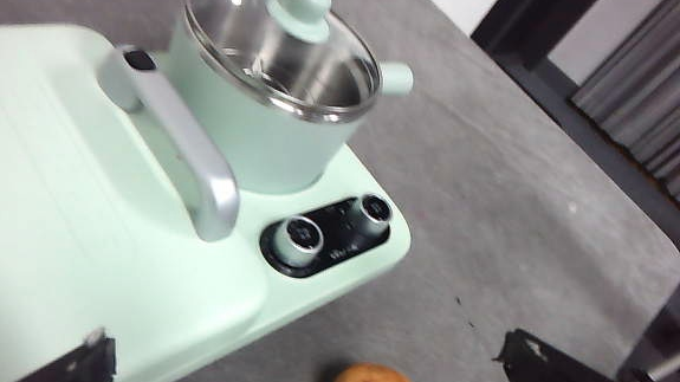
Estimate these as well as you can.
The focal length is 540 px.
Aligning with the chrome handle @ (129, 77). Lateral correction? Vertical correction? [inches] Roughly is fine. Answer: left 4, up 1
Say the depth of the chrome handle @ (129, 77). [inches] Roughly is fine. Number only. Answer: 13
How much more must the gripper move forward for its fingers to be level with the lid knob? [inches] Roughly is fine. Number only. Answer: 12
